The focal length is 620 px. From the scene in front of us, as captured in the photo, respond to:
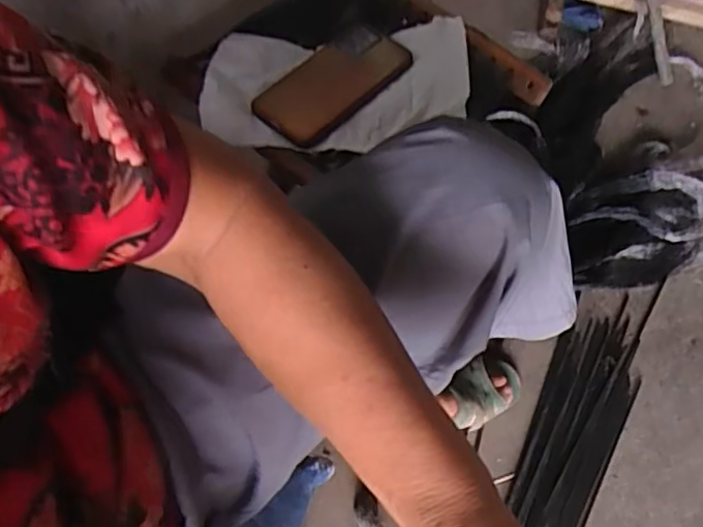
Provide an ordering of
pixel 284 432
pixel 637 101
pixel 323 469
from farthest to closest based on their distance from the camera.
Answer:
pixel 637 101 > pixel 323 469 > pixel 284 432

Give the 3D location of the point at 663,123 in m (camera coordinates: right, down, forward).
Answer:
(0.472, -0.207, 0.934)

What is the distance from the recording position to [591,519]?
686 mm

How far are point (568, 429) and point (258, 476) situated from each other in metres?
0.44

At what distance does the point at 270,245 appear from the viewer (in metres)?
0.31

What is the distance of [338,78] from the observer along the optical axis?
0.65m

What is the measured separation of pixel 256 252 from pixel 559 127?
2.426 ft

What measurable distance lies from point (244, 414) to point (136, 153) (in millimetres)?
216

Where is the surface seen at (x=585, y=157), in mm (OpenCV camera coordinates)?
(335, -146, 884)

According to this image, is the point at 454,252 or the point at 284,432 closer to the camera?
the point at 454,252

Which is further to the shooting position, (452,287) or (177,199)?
(452,287)

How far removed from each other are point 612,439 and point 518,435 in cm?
11.7

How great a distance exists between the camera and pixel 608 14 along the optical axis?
3.300ft

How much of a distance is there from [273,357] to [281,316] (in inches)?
0.87

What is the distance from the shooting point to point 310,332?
0.973ft

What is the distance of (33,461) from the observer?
0.953 ft

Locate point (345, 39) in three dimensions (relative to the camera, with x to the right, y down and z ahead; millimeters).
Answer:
(-3, -227, 673)

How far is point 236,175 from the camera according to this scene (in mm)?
322

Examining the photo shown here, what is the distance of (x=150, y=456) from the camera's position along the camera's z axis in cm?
39.4

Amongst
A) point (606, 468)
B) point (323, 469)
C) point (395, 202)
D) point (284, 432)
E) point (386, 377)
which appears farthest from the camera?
point (606, 468)

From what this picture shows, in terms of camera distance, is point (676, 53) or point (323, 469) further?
point (676, 53)

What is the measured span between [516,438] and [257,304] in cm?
52.8

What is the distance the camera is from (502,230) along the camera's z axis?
362 millimetres
